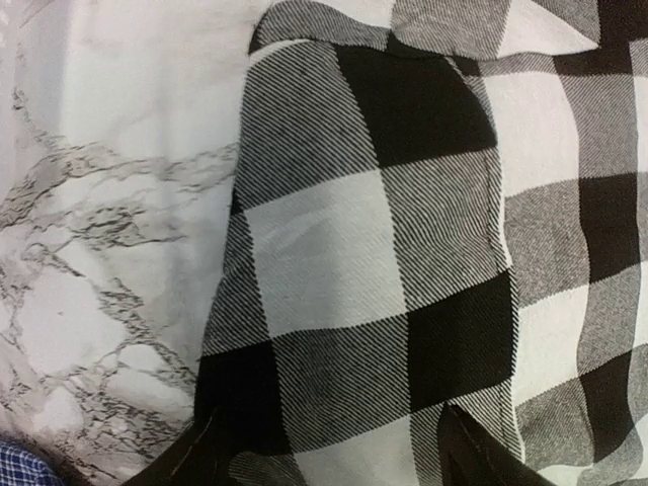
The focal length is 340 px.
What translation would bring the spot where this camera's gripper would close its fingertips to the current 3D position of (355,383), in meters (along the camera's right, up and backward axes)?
(0.007, 0.011, -0.009)

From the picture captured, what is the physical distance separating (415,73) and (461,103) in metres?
0.02

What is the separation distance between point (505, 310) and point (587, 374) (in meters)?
0.06

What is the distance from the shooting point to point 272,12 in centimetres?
9.3

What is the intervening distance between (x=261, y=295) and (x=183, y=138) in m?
0.06

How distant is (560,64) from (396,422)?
5.86 inches

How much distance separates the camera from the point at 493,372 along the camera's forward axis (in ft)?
0.35

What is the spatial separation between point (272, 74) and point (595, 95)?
0.13 metres

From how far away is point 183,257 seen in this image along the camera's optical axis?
0.327 ft

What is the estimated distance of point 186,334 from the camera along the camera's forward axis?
0.10 m

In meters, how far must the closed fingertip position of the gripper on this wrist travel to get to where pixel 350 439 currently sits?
0.02

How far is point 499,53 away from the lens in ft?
0.33

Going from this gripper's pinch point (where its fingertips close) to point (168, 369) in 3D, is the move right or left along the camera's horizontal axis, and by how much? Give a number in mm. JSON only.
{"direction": "left", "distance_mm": 56}

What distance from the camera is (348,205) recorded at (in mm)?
98

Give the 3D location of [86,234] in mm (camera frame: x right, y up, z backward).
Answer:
(-84, 5, -97)

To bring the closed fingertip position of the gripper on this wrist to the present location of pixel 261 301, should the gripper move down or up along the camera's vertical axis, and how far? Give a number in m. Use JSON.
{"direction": "up", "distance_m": 0.038}

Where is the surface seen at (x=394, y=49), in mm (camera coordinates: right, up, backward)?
(21, 65, -96)

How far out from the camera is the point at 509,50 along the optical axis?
99mm

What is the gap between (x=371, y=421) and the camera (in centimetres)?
10.3

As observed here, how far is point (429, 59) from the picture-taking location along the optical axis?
98 mm

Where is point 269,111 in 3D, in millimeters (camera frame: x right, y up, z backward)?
(-18, 42, -96)
